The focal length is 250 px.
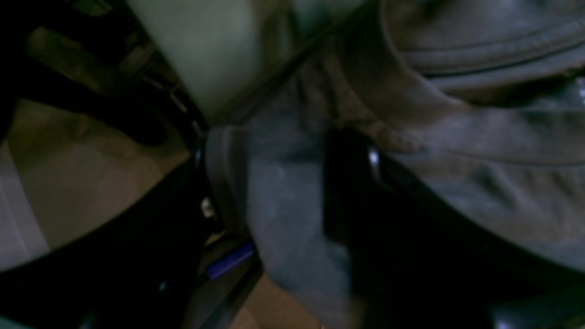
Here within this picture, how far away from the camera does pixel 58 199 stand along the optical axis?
1.040 m

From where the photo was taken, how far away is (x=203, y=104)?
0.154 metres

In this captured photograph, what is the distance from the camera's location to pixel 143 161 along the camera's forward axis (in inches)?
39.72

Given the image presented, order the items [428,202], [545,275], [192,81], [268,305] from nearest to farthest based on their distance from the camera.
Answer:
[545,275] < [428,202] < [192,81] < [268,305]

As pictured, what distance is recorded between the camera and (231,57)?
0.150 m

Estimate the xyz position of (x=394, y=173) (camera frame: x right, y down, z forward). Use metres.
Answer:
(0.032, 0.003, 0.080)

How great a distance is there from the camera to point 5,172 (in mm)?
1009

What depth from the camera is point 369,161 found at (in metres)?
0.084

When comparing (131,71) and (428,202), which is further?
(131,71)

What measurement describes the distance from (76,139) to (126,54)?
41.5cm

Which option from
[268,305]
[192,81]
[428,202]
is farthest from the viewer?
[268,305]

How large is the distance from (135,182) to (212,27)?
3.488 ft

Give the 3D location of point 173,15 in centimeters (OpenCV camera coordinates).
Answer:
(-7.4, -9.2, 15.4)

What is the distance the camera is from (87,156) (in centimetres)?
102.8

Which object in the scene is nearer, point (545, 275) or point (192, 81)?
point (545, 275)

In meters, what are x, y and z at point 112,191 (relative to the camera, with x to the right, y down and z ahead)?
(-0.745, 0.108, 1.026)

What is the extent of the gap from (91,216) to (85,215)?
1.04 inches

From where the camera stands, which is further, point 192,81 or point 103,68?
point 103,68

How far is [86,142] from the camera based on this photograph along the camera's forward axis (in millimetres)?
1026

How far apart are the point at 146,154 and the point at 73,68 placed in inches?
17.71

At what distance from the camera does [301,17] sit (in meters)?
0.143

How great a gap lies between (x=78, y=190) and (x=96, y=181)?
8.8cm

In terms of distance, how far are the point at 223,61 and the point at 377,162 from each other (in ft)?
0.377
